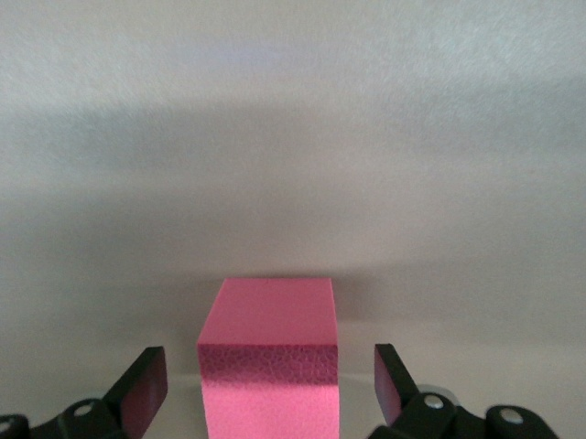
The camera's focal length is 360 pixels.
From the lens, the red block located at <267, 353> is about 13.9 centimetres away.
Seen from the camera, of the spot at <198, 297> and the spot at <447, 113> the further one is the spot at <198, 297>.
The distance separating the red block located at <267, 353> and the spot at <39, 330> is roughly 16.6 centimetres.
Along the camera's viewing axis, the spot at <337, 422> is 14.7 centimetres out.
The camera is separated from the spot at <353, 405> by 22.5 centimetres.
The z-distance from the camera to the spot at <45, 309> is 21.0 centimetres.
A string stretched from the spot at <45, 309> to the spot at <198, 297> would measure 9.5 centimetres.
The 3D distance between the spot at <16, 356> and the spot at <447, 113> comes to 28.9 centimetres.
